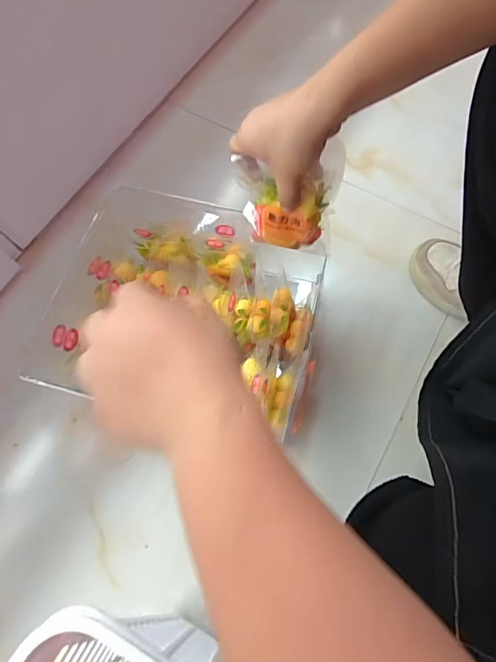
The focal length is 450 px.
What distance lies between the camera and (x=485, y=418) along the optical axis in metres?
0.30

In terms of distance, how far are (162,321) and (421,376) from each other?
465mm

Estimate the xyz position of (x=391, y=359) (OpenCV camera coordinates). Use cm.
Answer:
(19.6, 2.5, 62.1)

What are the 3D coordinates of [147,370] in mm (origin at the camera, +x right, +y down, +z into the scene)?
(-47, 14, 230)

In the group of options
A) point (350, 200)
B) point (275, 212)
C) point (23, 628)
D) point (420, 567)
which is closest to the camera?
point (420, 567)

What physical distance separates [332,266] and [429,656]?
51.2 centimetres

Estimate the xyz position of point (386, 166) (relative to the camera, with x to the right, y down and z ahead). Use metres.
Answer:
(0.224, -0.273, 0.676)

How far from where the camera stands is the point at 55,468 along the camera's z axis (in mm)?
625

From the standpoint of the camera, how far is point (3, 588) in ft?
1.92

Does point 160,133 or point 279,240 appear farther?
point 160,133

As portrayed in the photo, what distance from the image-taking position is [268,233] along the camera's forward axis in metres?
0.43

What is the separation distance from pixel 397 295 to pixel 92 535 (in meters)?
0.48

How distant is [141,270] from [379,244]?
34.0 cm

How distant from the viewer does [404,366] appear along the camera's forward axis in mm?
616

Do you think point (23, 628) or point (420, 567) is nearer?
point (420, 567)

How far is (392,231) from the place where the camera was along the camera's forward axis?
25.66 inches

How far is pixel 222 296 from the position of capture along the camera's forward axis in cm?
54.5

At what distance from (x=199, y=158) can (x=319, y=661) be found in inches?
27.11

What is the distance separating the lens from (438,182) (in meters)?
0.67

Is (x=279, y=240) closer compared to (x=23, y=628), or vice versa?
(x=279, y=240)

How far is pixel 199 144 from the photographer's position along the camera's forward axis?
726 mm

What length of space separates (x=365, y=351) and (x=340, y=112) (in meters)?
0.38

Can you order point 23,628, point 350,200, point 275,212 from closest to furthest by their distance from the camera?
point 275,212
point 23,628
point 350,200
